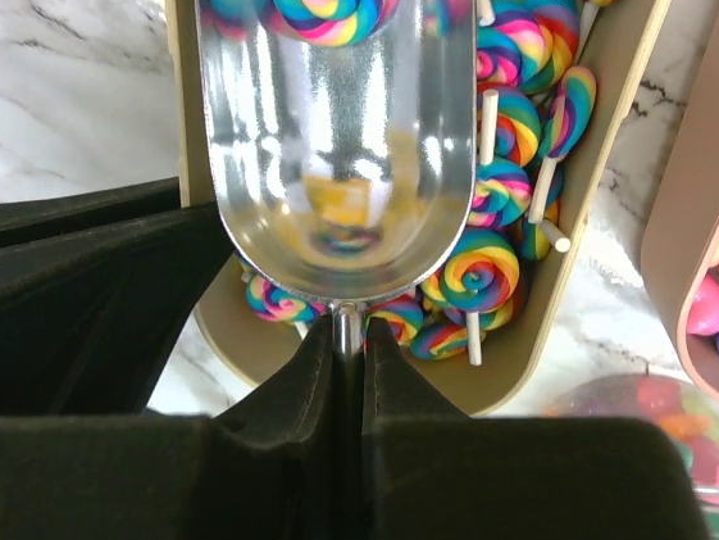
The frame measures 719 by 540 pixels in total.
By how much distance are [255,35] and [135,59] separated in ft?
0.231

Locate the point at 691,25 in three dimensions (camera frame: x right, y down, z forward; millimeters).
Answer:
(88, -65, 128)

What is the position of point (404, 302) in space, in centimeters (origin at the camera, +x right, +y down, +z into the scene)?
(1.4, 1.0, 15.6)

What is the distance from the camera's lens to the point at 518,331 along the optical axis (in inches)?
5.83

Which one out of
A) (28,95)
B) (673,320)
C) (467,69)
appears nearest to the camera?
(467,69)

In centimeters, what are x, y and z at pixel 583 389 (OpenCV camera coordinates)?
(9.0, 4.8, 19.8)

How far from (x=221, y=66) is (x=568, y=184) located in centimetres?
8.8

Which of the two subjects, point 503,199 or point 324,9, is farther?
point 503,199

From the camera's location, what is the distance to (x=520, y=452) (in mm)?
33

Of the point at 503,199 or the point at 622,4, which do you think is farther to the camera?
the point at 503,199

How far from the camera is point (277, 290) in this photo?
0.161 meters

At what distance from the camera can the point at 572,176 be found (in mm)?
125

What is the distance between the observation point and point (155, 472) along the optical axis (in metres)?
0.033

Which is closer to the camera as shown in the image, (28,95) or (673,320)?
(673,320)

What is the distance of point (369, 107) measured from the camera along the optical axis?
0.376ft

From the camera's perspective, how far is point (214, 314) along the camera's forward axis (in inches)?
6.44

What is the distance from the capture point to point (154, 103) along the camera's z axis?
168 mm

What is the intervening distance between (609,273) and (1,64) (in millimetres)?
218

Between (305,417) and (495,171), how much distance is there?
82 mm

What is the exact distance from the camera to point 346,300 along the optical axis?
114 millimetres

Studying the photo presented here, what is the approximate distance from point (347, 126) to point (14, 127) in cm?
13.8

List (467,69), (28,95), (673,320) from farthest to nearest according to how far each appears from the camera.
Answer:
(28,95) → (673,320) → (467,69)

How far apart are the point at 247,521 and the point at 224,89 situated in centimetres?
9.3
